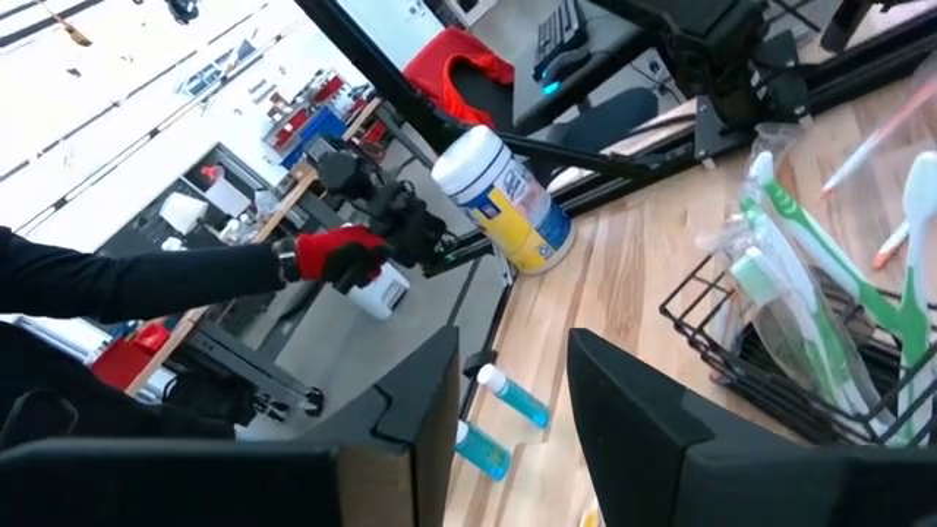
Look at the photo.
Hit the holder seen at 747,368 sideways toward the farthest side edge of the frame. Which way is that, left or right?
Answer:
left
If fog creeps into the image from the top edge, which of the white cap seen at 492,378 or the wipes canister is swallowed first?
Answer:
the wipes canister
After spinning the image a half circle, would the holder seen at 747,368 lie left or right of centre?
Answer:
left
